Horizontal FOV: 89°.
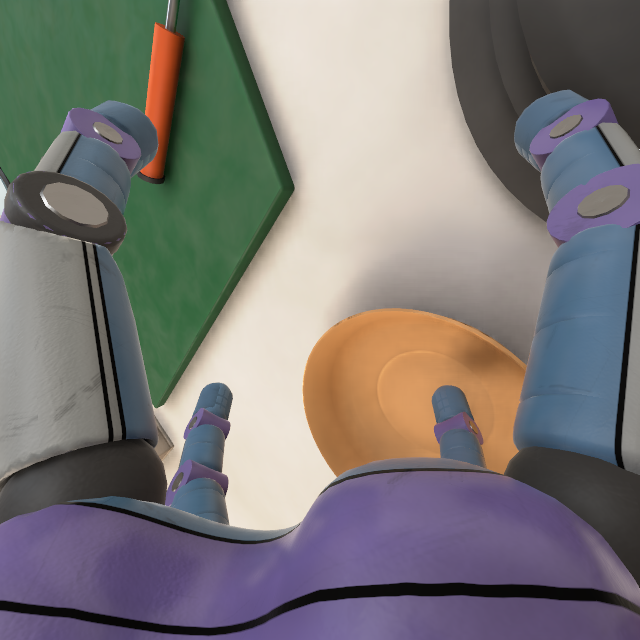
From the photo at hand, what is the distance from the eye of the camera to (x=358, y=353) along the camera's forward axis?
0.877 ft

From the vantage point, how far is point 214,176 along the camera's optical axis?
11.69 inches

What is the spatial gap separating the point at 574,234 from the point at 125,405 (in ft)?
0.315

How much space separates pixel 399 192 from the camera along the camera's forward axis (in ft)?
0.730

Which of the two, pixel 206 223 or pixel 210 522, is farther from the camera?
pixel 206 223

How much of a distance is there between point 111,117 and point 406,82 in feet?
0.572

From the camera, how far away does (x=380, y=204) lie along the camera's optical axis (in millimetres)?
233

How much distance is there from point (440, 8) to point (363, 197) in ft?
0.352

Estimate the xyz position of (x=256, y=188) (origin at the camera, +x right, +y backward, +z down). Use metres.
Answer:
(-0.054, -0.272, -0.111)

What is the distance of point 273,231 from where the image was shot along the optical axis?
30.1 centimetres

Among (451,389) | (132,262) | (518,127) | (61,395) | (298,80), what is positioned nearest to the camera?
(61,395)

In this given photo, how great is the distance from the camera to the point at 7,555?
35 millimetres

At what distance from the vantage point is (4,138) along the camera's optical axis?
569 millimetres

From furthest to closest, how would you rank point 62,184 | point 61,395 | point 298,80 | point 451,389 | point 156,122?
point 156,122, point 298,80, point 451,389, point 62,184, point 61,395

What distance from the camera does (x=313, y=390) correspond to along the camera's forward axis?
27.1 centimetres

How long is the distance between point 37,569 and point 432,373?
23.9cm

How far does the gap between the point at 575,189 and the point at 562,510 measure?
7.9 centimetres

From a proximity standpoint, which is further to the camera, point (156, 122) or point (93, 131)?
point (156, 122)

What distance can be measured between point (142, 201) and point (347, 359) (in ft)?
1.010

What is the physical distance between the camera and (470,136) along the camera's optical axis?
0.620 feet

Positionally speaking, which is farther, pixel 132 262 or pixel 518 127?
pixel 132 262

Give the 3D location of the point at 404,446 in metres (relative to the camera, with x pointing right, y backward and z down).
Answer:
(0.073, -0.278, 0.109)

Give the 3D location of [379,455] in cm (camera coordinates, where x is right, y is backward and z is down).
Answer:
(5.3, -28.7, 12.0)
